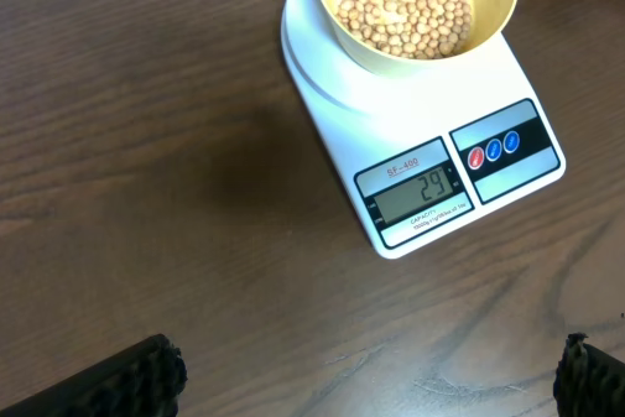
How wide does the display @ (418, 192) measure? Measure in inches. 0.8 inches
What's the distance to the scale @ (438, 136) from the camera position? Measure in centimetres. 27.5 centimetres
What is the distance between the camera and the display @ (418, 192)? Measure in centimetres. 27.1 centimetres
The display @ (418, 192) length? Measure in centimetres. 5.0 centimetres
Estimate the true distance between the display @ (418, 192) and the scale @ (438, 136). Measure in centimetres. 4.1 centimetres
